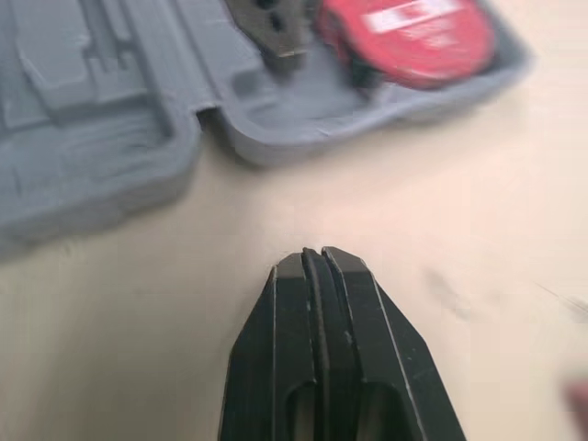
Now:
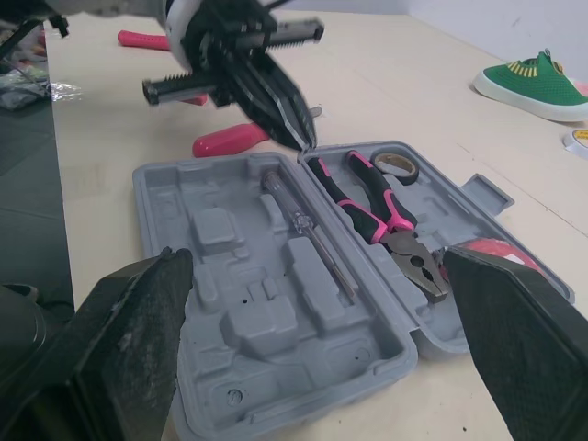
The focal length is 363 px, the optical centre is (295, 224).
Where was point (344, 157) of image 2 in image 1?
out of view
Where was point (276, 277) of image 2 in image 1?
[1, 26]
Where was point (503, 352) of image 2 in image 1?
on the gripper
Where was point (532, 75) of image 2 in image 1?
out of view
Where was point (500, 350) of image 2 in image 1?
on the gripper
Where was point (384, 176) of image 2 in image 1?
out of view
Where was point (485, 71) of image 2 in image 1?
out of view
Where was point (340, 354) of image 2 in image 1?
[76, 151]
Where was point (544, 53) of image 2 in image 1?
out of view
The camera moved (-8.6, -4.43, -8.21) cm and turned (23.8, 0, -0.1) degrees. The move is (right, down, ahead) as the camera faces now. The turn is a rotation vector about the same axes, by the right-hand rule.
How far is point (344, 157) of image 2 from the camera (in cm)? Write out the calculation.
Same point in image 1: out of view, so can't triangulate
Estimated depth ~ 31.6 cm
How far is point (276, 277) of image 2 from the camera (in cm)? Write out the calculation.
Same point in image 1: (1, 26)
Lens distortion: small
With the camera's turn undone = (1, 26) rotated by (-23.8, 0, 0.1) degrees = (36, 193)
Parallax in x = 36 - 276 = -240 px
Pixels from centre = 36 - 295 = -259 px
Depth = (focal length * move right - pixels from centre * move ahead) / parallax = (363 * (-8.6) - (-259) * (-8.21)) / (-240) = (-3121.8 - 2126.39) / (-240) = -5248.19 / (-240) = 21.9 cm
